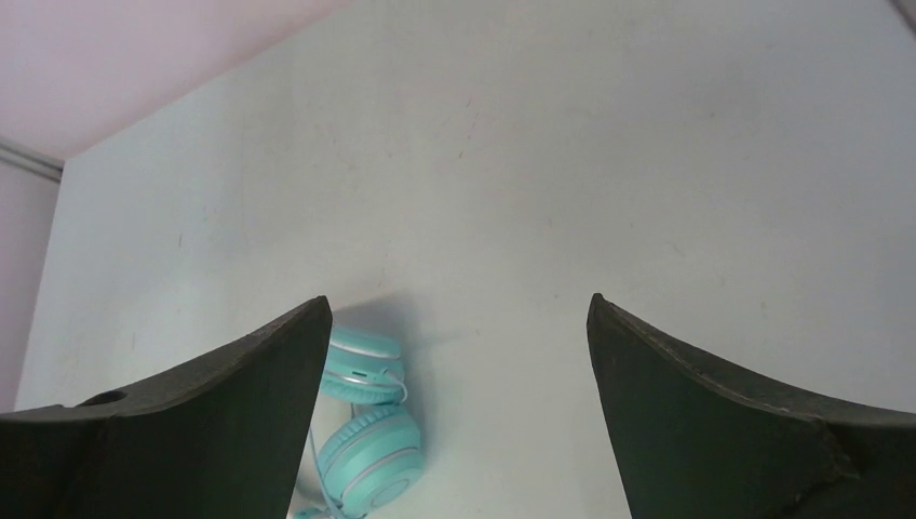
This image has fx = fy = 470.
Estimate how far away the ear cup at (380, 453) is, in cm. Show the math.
Physical size ≈ 8.1 cm
Endpoints: (327, 489), (418, 428)
Size in the image = √((418 - 327)² + (489 - 428)²) = 110 px
Depth = focal length × physical size / size in the image = 470 × 8.1 / 110 = 34.6 cm
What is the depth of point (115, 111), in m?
0.75
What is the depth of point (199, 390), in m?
0.08
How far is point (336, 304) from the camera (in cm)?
48.5
